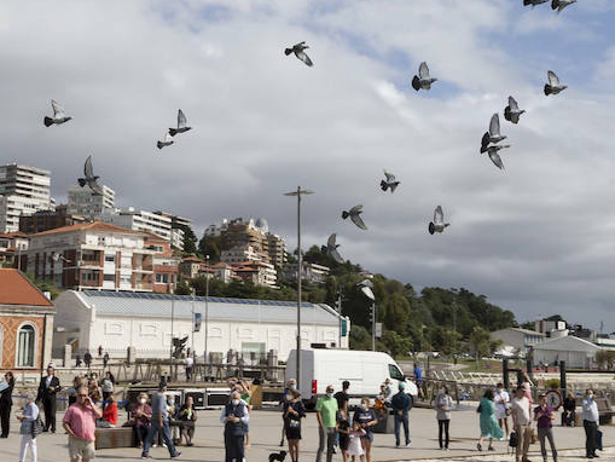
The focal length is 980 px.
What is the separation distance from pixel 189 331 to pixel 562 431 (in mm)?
45393

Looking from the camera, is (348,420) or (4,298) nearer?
(348,420)

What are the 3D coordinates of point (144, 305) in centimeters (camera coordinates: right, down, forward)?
(-1239, 562, 7353)

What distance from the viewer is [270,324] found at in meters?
76.8

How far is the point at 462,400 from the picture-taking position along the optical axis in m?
46.8

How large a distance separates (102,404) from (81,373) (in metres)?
30.9

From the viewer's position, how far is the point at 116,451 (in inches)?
839

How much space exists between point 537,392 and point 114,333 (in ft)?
96.8

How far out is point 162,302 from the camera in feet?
243

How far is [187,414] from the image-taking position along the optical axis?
23.5 meters

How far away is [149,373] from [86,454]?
136 ft

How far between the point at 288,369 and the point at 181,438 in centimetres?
1897

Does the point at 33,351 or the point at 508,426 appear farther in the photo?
the point at 33,351

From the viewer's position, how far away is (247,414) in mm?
18528

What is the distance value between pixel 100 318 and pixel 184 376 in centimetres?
1907

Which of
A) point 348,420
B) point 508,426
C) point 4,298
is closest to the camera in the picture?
point 348,420

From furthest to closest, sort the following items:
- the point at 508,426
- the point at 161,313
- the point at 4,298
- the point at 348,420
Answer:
the point at 161,313, the point at 4,298, the point at 508,426, the point at 348,420

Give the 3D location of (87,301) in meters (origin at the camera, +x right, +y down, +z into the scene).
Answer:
(-16.13, 5.20, 70.81)

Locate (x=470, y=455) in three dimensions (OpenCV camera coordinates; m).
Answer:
(3.61, 5.06, 23.35)

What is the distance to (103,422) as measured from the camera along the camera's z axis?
870 inches

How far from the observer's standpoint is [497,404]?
92.7 feet

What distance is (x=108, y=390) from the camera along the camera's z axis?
996 inches

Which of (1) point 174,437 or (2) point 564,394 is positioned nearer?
(1) point 174,437
